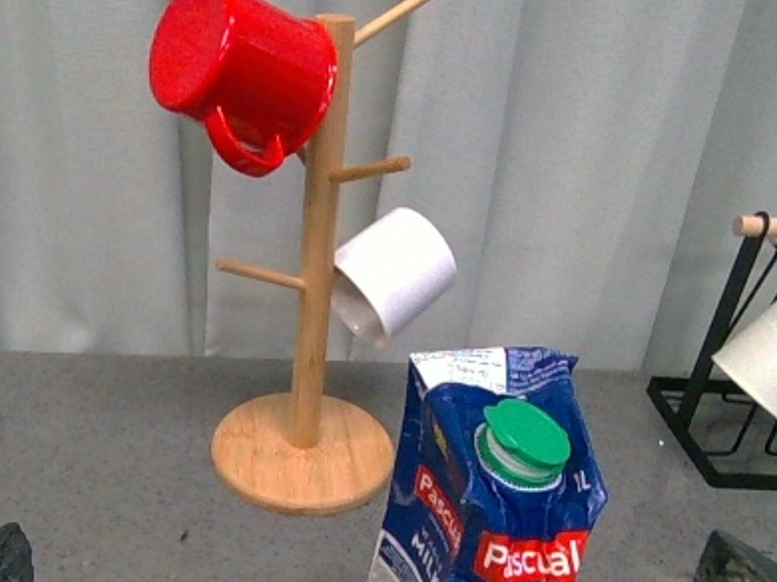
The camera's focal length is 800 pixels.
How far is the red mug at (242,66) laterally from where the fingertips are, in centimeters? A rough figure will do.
I'd say 3 centimeters to the left.

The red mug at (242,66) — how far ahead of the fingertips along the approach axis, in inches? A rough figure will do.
Around 13 inches to go.

